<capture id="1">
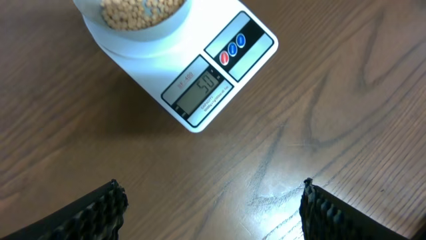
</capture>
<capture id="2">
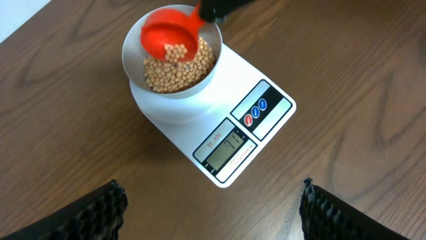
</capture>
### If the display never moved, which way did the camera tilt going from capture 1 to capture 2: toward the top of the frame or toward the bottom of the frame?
toward the top of the frame

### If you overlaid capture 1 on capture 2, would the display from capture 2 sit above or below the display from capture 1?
below

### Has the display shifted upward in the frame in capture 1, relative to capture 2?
yes

